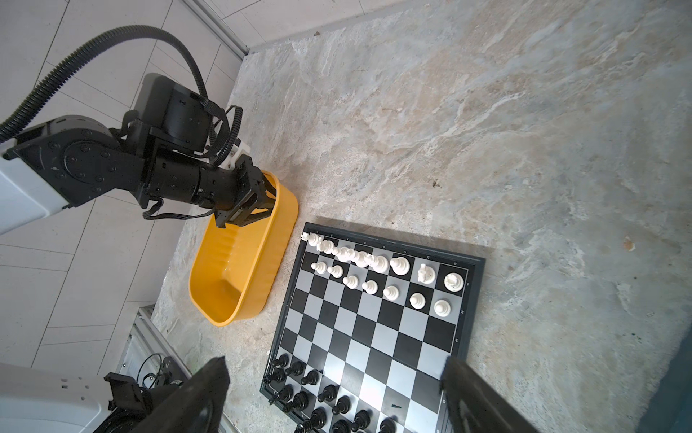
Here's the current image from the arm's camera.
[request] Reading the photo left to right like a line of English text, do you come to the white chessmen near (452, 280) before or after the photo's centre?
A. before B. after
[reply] B
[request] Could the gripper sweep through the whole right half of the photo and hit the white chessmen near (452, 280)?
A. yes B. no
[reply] A
